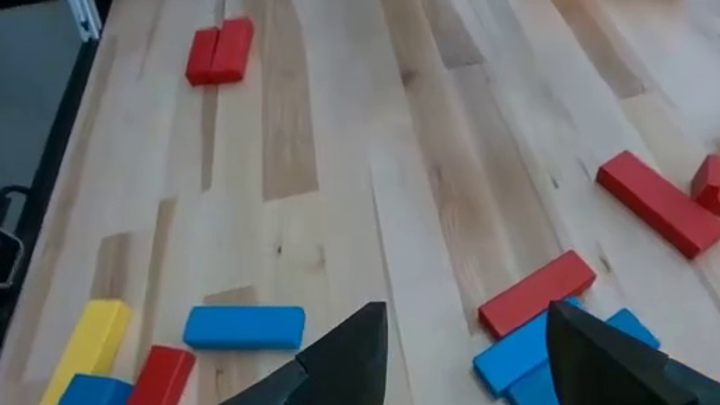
Seen from the camera, does reaching the blue block at (225, 327) from its left put the hand between the red block at (563, 278) and the blue block at (225, 327)?
No

Which side of the blue block at (225, 327) is the inner side, facing the yellow block at (88, 355), in the image, right or left?
Left

If I nudge the yellow block at (88, 355) away from the red block at (563, 278), which way does it travel in the photo, right or left?
Left

Scanning the photo from top to bottom, do you reach the yellow block at (88, 355) after the red block at (563, 278)?
Yes

